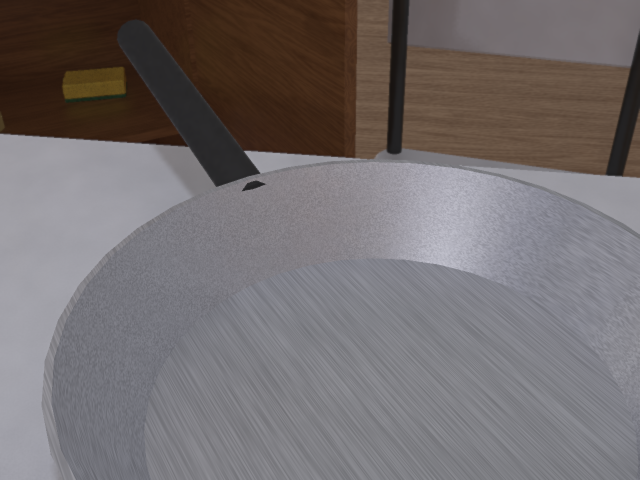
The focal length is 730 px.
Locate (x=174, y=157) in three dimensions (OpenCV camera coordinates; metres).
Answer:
(-0.092, -0.052, 0.462)

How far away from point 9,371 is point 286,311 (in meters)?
0.120

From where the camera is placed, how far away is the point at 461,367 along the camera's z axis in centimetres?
30.0

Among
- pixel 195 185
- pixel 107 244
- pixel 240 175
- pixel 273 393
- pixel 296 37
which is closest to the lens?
pixel 273 393

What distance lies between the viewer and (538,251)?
1.099 ft

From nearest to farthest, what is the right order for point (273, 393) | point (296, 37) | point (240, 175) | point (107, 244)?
point (273, 393) → point (240, 175) → point (107, 244) → point (296, 37)

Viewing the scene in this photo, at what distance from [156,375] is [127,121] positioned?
3.094ft

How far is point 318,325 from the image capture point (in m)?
0.323

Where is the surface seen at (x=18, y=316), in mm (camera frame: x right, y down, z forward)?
(-139, 35, 337)

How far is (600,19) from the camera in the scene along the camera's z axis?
1.108 m

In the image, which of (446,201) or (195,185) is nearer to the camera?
(446,201)

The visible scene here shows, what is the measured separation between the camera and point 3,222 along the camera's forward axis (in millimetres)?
403

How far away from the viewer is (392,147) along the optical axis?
4.352 ft

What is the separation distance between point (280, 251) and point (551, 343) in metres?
0.131

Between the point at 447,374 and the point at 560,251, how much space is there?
0.081 metres

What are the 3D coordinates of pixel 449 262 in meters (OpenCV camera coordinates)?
(0.063, 0.011, 0.356)

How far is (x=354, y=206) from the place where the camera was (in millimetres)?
361

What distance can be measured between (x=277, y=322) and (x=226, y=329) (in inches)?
0.89

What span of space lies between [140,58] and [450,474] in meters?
0.295

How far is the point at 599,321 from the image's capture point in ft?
1.013

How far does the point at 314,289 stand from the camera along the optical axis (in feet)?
1.128

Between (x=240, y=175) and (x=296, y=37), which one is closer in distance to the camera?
(x=240, y=175)

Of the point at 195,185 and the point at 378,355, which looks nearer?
the point at 378,355
